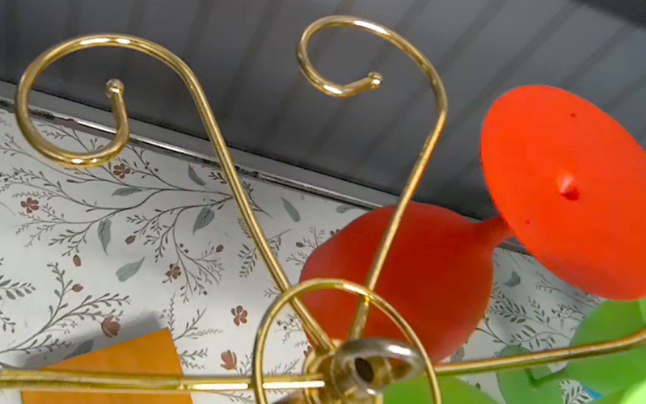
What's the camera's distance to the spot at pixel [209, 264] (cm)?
51.4
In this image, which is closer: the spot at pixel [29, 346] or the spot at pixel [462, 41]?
spot at pixel [29, 346]
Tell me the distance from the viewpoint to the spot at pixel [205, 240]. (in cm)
52.4
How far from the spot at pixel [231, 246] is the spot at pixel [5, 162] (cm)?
22.9
